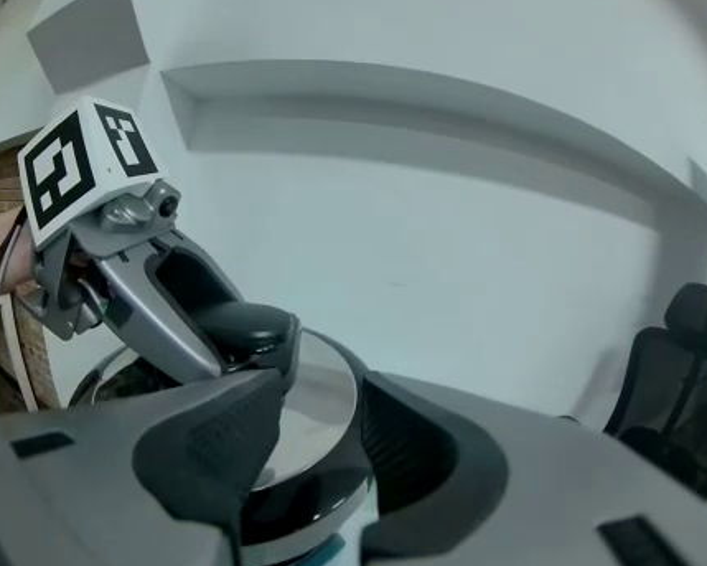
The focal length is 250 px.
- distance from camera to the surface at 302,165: 54.0 cm
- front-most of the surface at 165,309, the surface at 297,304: the surface at 165,309
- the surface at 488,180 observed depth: 57.0 cm
